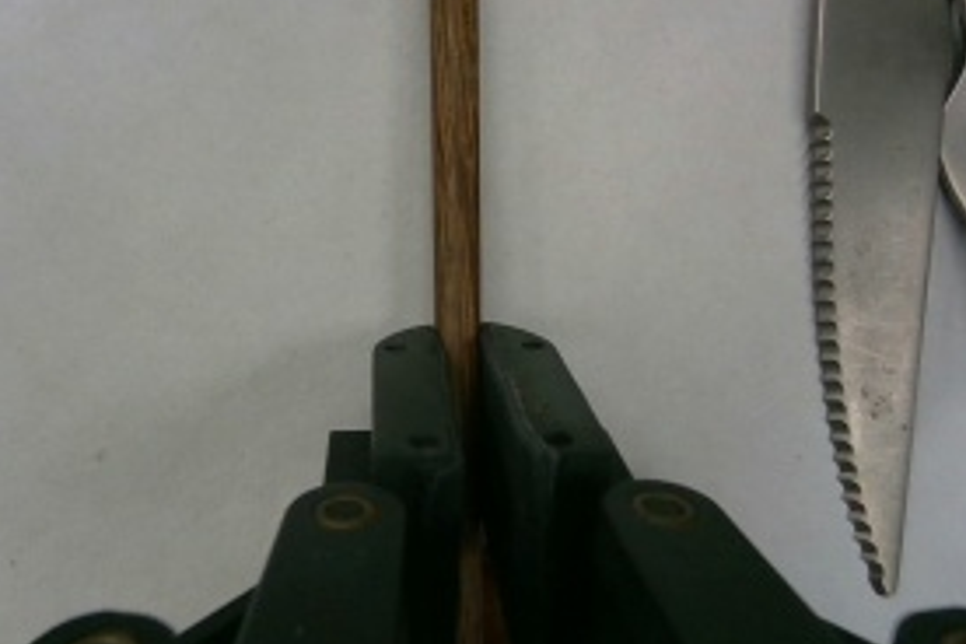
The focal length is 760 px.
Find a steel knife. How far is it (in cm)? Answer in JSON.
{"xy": [883, 26], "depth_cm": 11.5}
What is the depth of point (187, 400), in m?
0.110
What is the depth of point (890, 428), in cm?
11.2
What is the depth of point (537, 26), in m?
0.116
